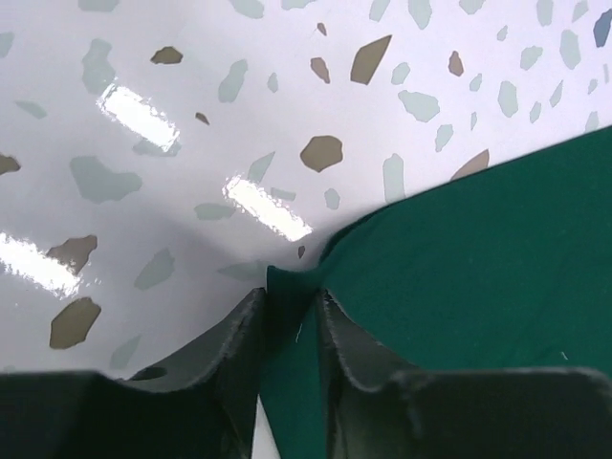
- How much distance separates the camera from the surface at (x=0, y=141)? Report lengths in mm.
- Depth: 114 mm.
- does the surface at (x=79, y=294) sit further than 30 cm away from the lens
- No.
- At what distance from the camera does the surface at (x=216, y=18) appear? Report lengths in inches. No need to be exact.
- Roughly 5 in from the viewpoint.
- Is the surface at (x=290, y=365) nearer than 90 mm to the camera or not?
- No.
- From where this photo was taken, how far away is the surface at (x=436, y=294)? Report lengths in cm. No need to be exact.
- The camera is 18 cm from the surface at (x=436, y=294).
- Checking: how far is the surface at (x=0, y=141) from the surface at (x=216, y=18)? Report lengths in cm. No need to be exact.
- I get 8 cm.
